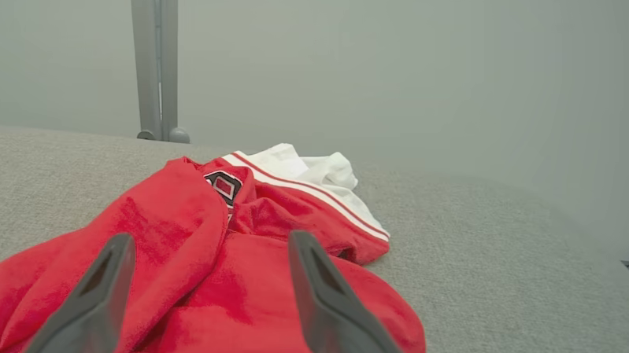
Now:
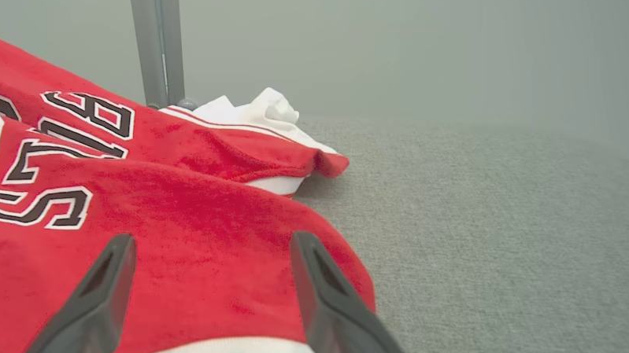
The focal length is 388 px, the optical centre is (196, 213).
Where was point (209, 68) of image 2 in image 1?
[200, 99]
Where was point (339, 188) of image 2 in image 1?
hidden
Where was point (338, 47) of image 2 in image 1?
[317, 91]
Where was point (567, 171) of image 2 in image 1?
[500, 218]
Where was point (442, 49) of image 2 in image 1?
[410, 100]
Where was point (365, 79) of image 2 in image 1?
[340, 121]
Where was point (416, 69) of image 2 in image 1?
[386, 116]
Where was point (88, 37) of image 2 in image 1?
[92, 63]
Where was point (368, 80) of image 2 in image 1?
[343, 122]
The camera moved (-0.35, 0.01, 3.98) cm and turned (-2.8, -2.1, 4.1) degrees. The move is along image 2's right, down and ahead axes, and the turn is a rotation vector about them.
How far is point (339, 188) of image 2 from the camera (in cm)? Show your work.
In image 1: hidden, so can't triangulate
Depth by eye ≈ 25.8 cm
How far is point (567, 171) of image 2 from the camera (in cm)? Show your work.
In image 1: (500, 218)
Lens distortion: too large to triangulate
Depth by eye ≈ 27.9 cm
